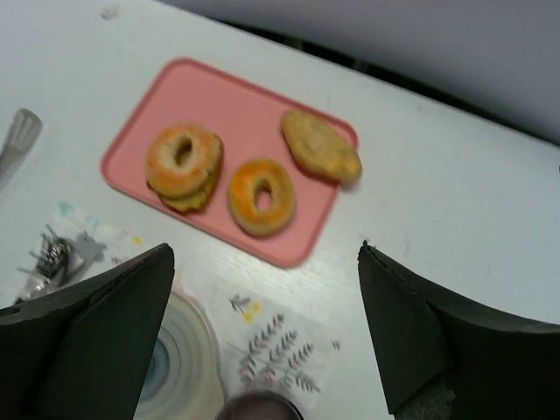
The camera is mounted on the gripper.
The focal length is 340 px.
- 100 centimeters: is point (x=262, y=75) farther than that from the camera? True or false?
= false
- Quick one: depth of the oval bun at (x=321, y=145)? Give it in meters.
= 0.433
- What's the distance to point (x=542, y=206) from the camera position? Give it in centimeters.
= 46.0
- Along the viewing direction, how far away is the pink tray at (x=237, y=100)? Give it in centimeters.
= 49.6
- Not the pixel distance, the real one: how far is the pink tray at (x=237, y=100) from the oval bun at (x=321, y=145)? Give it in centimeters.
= 15.3
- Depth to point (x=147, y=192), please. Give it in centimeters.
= 45.5
